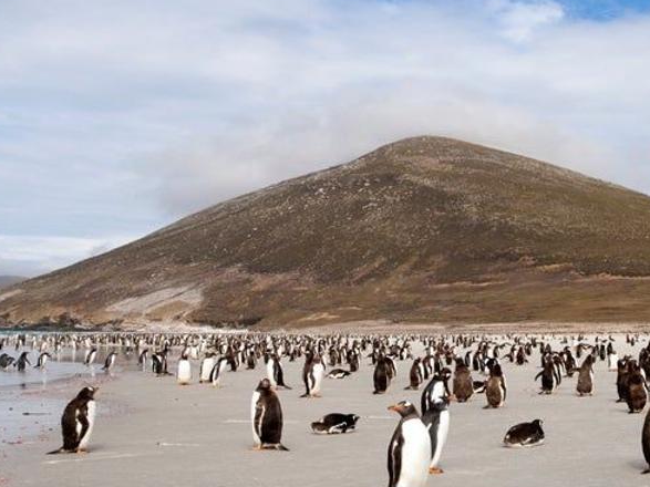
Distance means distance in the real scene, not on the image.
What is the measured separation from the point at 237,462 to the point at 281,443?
1745 mm

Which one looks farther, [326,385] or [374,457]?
[326,385]

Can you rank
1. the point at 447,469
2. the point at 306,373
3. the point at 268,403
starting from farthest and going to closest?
the point at 306,373
the point at 268,403
the point at 447,469

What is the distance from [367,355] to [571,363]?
21614 mm

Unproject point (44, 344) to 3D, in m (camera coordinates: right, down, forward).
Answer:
(-16.24, 5.99, 63.29)

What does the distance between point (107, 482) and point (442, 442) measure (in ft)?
12.5

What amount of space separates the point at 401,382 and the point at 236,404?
6649mm

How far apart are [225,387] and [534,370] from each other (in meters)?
10.6

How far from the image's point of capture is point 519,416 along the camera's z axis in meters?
18.5

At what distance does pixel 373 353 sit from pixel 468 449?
86.5 feet

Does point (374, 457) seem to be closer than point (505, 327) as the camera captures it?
Yes

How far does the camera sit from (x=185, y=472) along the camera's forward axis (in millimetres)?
12594

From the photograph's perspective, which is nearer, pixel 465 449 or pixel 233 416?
pixel 465 449

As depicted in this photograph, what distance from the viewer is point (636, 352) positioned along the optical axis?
143 feet

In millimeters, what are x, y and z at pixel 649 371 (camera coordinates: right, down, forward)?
(8269, 3271, 26027)

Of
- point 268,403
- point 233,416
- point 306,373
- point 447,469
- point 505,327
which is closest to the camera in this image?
point 447,469

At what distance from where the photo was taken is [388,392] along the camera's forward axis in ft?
81.5

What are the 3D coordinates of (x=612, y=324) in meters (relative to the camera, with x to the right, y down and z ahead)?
(20.25, 5.75, 72.19)

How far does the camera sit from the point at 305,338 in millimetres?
70925

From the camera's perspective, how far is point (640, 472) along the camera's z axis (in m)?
11.3

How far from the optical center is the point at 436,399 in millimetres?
14686

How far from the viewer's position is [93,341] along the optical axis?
7675 cm

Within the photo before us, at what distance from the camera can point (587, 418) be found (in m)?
17.4
